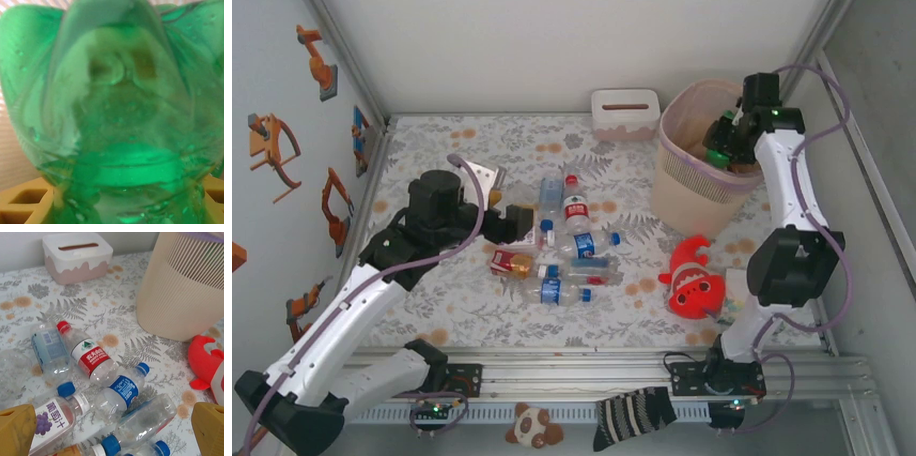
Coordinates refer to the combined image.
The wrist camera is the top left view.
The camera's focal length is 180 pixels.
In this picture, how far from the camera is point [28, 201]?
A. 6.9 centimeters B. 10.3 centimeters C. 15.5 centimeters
A
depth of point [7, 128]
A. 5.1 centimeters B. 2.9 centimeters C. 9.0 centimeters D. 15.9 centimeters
D
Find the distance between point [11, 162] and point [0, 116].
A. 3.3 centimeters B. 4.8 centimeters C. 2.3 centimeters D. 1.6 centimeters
B
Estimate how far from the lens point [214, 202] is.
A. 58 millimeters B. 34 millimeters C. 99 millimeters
A
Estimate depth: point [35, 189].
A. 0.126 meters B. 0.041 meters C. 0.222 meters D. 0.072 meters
D
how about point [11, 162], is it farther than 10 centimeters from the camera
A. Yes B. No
A
